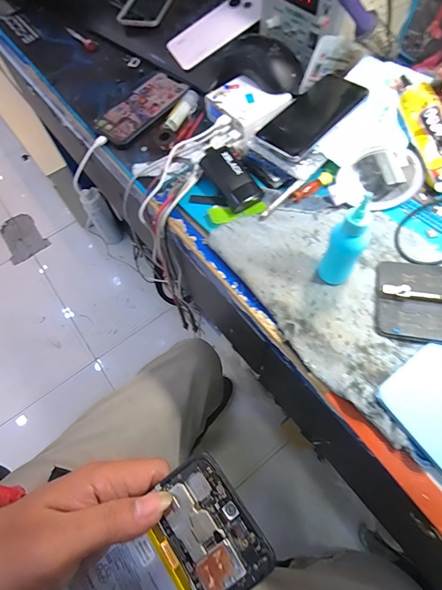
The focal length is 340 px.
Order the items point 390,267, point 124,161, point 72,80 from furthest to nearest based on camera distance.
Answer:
point 72,80 > point 124,161 > point 390,267

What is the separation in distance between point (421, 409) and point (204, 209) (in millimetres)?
323

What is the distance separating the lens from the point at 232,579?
18.7 centimetres

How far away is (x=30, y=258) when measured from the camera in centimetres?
145.9

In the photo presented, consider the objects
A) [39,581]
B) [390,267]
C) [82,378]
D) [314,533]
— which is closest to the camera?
[39,581]

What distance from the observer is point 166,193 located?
1.536 feet

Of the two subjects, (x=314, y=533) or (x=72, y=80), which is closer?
(x=72, y=80)

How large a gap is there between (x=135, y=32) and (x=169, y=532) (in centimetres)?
75.9

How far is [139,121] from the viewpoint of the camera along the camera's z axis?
1.686 ft

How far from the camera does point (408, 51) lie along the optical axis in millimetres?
537

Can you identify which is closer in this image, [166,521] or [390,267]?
[166,521]

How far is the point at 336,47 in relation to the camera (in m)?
0.46

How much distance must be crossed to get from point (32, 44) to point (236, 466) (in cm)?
117.3

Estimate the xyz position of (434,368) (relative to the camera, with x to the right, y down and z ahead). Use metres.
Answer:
(0.203, 0.070, 0.320)

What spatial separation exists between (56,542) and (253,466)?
958 mm

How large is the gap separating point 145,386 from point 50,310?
100.9 cm

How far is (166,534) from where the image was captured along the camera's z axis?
0.655ft

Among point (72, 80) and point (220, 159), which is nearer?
point (220, 159)

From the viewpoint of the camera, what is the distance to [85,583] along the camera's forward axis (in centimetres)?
20.5

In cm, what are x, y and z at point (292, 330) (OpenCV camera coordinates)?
(7.5, 3.7, 35.4)

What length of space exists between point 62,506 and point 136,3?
805 mm

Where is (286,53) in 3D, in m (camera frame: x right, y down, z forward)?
(0.089, -0.327, 0.456)

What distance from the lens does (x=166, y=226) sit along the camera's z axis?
0.45 meters
